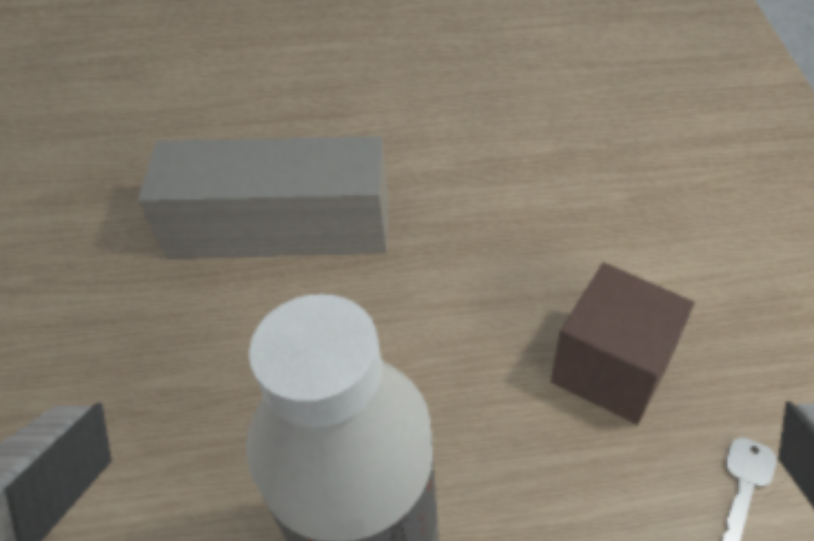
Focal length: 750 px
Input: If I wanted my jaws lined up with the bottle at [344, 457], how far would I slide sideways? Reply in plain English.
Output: Lining my fingers up with the bottle at [344, 457] takes a sideways move of 0.03 metres to the left.
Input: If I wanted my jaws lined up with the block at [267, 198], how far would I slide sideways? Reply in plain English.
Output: Lining my fingers up with the block at [267, 198] takes a sideways move of 0.10 metres to the left.
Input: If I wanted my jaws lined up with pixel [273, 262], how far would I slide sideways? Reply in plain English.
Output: Lining my fingers up with pixel [273, 262] takes a sideways move of 0.10 metres to the left.
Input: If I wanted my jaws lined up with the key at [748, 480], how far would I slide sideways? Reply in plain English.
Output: Lining my fingers up with the key at [748, 480] takes a sideways move of 0.12 metres to the right.
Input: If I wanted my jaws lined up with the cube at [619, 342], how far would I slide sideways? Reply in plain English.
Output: Lining my fingers up with the cube at [619, 342] takes a sideways move of 0.06 metres to the right.
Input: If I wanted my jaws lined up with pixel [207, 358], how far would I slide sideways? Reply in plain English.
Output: Lining my fingers up with pixel [207, 358] takes a sideways move of 0.12 metres to the left.
